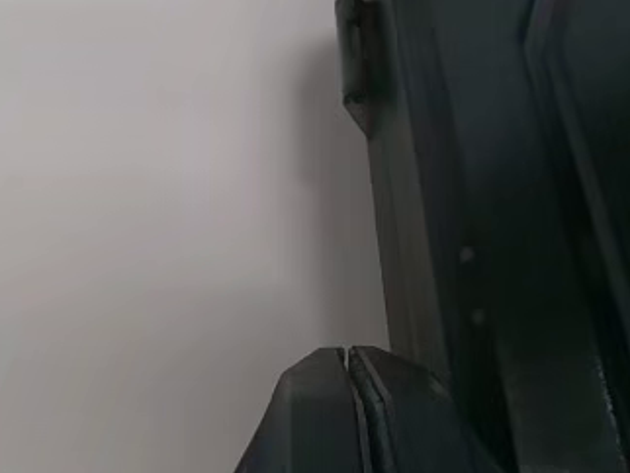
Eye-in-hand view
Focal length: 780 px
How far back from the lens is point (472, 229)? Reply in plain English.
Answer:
Looks like 10.3 cm.
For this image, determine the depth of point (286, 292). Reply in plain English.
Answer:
About 12.8 cm.
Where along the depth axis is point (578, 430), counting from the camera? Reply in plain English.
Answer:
8.8 cm.
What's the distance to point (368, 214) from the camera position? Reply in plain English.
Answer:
14.0 cm from the camera.
